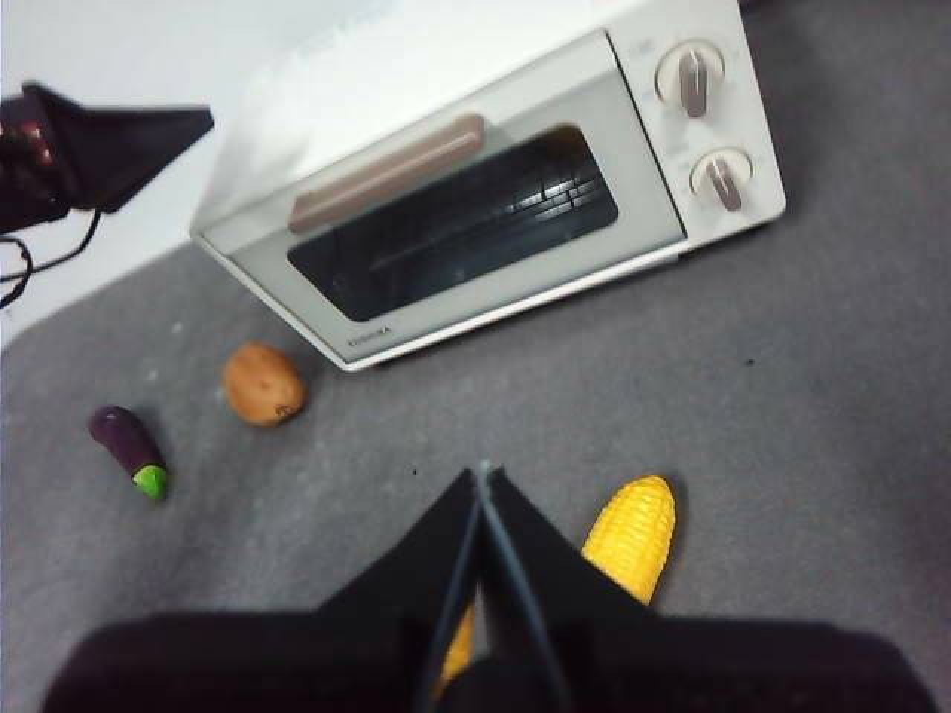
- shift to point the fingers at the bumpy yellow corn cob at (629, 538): Right: 75 mm, then down: 145 mm
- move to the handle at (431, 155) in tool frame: Left: 31 mm, then up: 41 mm, then forward: 277 mm
